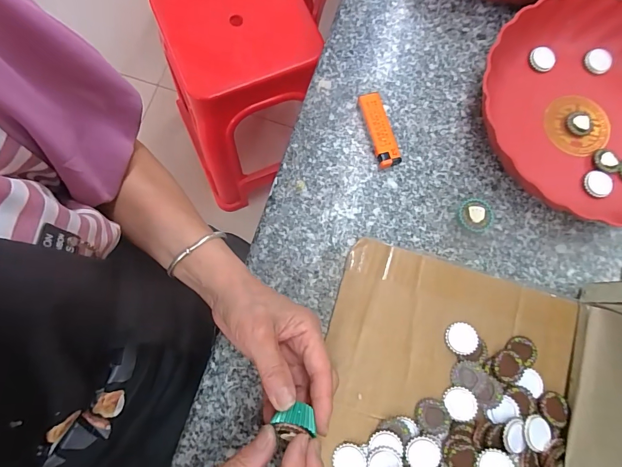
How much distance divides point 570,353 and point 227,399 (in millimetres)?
318

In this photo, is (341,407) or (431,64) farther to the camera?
(431,64)

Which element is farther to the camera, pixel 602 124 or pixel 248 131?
pixel 248 131

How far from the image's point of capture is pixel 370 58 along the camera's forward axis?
413 millimetres

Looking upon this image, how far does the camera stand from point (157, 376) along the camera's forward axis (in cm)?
38.0

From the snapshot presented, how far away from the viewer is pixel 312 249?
365 millimetres

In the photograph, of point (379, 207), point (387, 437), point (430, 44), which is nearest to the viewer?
point (387, 437)

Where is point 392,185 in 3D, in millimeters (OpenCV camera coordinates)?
(84, -50, 383)

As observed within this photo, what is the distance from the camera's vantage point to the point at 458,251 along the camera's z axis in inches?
14.57

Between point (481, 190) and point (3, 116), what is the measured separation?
0.387 metres

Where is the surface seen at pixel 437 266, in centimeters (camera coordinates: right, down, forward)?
(12.1, 3.1, 35.5)

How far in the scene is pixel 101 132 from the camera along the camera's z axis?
0.285 metres

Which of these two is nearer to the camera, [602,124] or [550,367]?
[550,367]

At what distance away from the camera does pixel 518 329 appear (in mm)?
346

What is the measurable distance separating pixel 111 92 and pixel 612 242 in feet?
1.572

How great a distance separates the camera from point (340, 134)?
0.393 metres

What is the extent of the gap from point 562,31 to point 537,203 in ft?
0.644

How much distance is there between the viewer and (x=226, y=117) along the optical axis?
756 mm

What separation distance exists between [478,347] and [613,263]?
173 millimetres

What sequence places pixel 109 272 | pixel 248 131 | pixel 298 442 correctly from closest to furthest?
pixel 298 442 → pixel 109 272 → pixel 248 131

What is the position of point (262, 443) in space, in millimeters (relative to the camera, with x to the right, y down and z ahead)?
(-32, 141, 250)

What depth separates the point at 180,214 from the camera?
1.076 feet

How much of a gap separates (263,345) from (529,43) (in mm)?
423
